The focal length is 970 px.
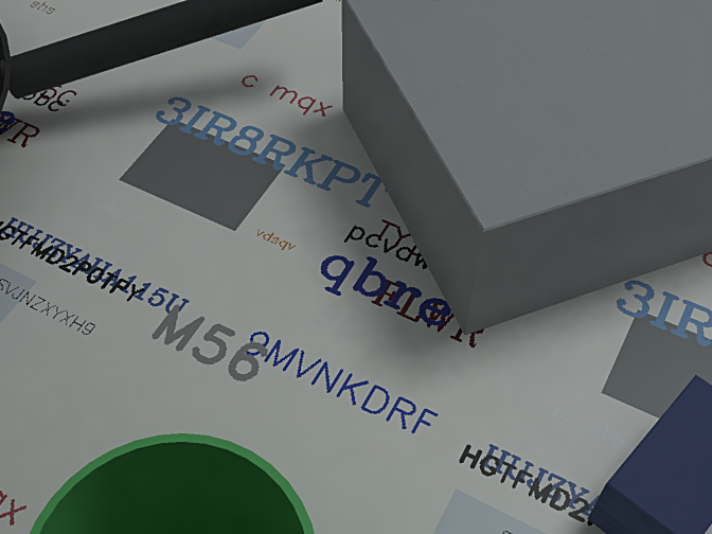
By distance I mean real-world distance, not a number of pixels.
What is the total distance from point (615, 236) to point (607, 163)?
0.131 feet

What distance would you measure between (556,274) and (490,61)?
0.10 m

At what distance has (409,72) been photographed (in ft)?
1.48

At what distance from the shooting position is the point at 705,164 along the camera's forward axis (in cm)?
42.2

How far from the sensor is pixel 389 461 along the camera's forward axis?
0.42m

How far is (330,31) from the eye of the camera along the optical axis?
588mm

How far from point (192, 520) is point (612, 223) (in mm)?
219

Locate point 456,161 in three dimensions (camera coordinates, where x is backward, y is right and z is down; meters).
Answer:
(-0.418, 0.043, -0.045)

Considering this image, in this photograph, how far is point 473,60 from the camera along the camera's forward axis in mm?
455

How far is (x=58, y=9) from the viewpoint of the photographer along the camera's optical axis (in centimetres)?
60.0

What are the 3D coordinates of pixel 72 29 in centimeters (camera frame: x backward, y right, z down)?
(-58.9, -17.3, -14.5)

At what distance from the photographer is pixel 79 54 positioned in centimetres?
50.5

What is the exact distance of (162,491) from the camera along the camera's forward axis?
13.49 inches

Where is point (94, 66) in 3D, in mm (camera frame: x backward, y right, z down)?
(-509, -138, -106)

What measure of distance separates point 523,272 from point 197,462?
180mm

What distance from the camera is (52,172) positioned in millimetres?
522
